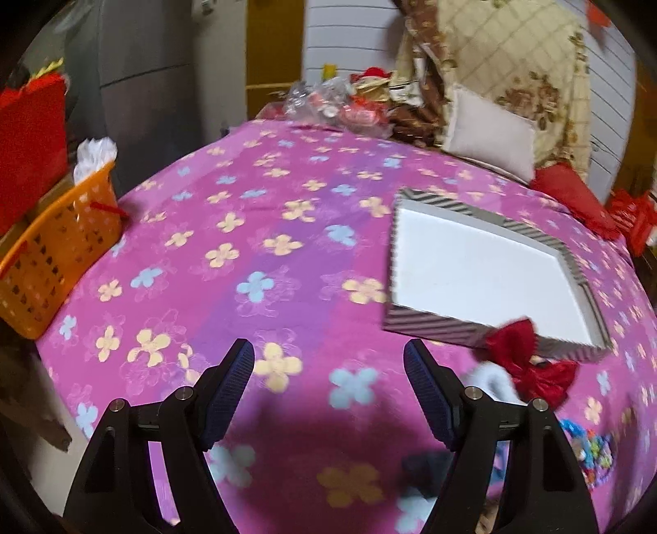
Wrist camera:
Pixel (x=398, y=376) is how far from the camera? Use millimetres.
about 187 millimetres

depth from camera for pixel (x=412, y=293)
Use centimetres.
about 24.8 centimetres

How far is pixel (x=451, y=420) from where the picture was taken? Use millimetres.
about 60 millimetres

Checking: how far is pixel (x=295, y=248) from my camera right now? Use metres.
about 0.290 metres

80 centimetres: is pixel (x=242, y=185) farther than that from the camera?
no

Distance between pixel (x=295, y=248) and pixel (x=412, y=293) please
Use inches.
about 5.5 inches

